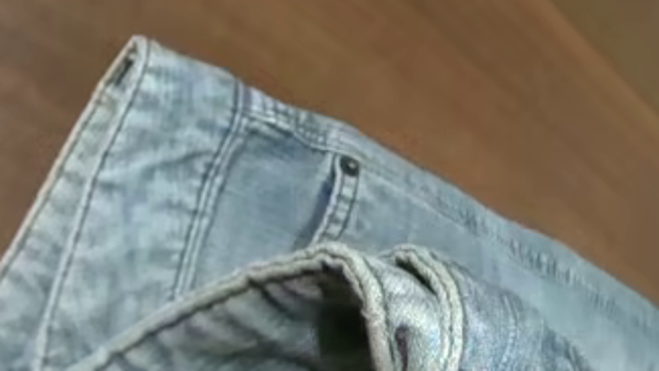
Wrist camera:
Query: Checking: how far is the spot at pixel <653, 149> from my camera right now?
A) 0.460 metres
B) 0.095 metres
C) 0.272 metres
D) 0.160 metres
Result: A
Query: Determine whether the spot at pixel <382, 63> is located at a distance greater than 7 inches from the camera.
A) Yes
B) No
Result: A
